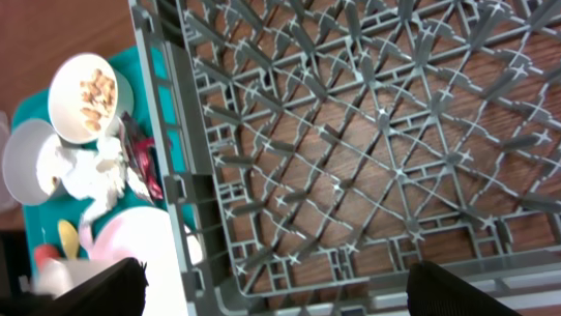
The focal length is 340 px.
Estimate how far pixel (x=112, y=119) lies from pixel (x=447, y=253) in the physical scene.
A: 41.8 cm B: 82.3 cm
A
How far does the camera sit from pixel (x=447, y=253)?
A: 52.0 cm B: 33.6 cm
B
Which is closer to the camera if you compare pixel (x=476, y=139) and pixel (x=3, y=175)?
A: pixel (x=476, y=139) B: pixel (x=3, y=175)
A
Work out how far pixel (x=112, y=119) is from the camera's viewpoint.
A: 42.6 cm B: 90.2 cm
A
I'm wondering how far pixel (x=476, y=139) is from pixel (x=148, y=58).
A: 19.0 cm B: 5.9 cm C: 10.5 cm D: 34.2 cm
D
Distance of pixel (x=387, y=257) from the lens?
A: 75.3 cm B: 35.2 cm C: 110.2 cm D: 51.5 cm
B
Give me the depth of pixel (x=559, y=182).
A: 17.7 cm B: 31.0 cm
B
